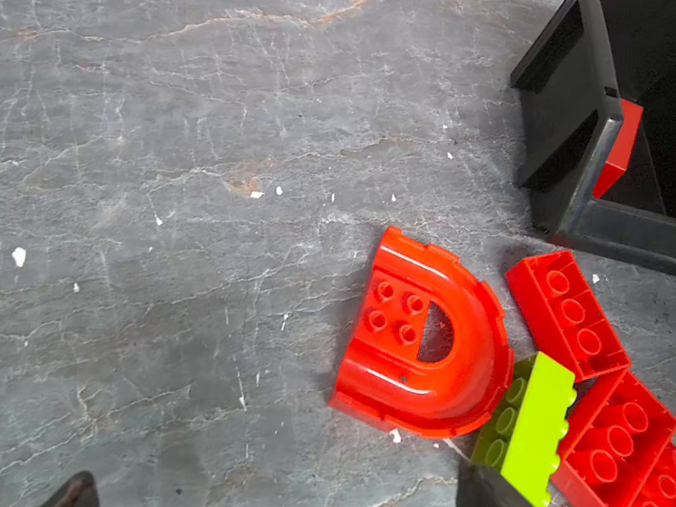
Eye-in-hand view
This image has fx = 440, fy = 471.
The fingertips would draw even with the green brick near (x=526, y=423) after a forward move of 3 inches.
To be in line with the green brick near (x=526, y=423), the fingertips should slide 4 inches right.
